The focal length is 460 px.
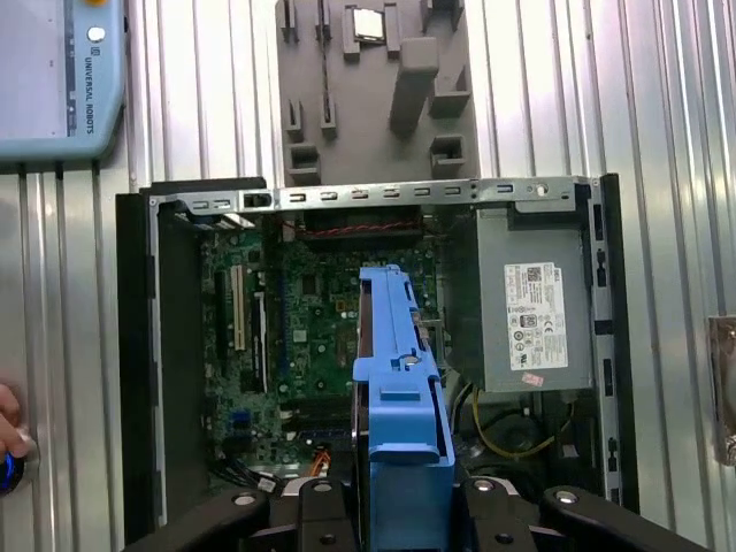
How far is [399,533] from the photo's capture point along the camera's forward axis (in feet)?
0.379

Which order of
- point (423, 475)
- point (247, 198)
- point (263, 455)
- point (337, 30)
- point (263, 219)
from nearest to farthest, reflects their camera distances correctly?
point (423, 475) → point (247, 198) → point (263, 219) → point (263, 455) → point (337, 30)

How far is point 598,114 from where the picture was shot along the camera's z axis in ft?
1.665

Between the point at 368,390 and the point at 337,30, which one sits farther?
the point at 337,30

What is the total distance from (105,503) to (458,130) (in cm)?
55.2

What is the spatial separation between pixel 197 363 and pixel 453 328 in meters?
0.248

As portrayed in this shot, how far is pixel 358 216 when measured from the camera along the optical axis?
1.096 ft

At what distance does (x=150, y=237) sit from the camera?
1.058 ft

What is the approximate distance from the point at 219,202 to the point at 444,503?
0.263 meters

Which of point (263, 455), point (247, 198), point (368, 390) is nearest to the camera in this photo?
point (368, 390)

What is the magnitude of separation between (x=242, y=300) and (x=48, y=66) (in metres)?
0.318

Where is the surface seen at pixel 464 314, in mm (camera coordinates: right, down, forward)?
(85, 29, 391)

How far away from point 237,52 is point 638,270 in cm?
50.7

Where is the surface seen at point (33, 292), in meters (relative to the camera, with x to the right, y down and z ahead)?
(-0.360, 0.012, 0.490)

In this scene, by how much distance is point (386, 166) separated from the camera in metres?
0.492

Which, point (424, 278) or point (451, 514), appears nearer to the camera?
point (451, 514)

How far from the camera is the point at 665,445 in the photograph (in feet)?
1.616

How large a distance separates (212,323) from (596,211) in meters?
0.368

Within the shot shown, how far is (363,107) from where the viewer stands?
49.5 centimetres

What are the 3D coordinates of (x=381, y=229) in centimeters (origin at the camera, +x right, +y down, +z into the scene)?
(1.2, -3.8, 33.2)

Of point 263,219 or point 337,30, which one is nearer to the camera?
point 263,219

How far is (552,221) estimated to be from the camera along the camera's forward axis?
0.335 metres

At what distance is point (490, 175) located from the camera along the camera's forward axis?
500mm
